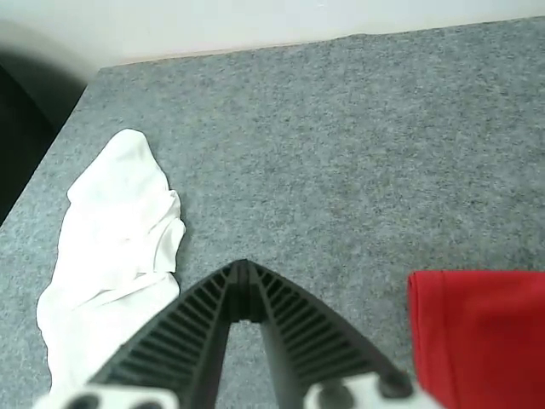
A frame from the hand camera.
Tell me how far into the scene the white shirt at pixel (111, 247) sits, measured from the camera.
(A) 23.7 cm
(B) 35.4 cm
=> B
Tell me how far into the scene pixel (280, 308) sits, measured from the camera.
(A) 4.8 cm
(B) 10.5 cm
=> B
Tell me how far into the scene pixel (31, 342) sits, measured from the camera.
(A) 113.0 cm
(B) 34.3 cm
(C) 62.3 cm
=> B
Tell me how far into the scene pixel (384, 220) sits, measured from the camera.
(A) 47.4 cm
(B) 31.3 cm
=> B
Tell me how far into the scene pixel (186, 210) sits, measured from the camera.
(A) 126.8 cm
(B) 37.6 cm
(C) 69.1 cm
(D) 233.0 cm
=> B
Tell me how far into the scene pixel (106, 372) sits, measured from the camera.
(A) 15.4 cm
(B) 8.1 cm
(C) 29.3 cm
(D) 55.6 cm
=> B
